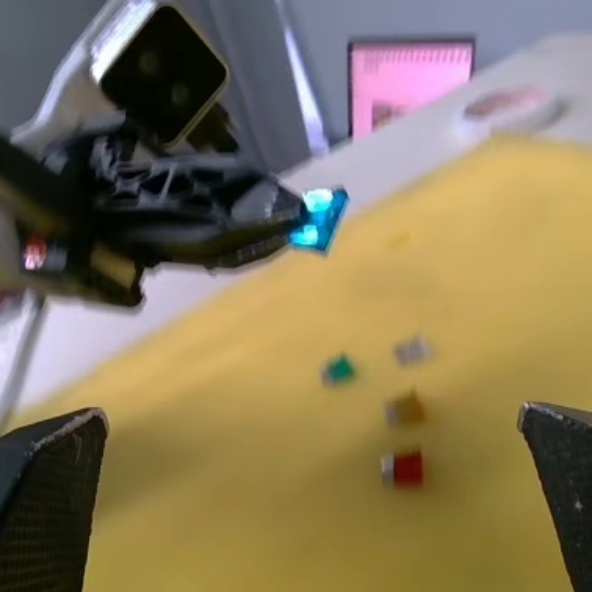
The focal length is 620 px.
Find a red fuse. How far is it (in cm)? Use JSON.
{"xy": [401, 469], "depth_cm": 27.0}
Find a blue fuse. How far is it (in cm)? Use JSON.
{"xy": [324, 204], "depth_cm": 16.1}
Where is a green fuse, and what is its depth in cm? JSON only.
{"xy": [339, 371], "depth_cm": 34.4}
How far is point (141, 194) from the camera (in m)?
0.190
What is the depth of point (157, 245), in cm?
19.3
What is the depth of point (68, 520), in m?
0.082
